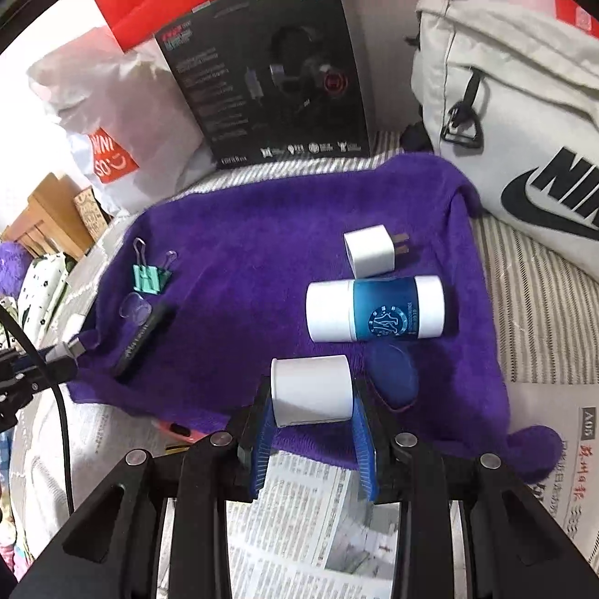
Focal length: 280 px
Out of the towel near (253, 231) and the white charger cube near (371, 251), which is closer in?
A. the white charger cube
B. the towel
A.
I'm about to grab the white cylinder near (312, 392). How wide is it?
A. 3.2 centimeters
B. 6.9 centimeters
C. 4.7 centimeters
A.
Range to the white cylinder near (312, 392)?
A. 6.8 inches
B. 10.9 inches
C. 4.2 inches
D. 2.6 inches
C.
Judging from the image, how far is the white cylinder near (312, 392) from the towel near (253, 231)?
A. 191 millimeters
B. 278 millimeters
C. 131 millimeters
A.
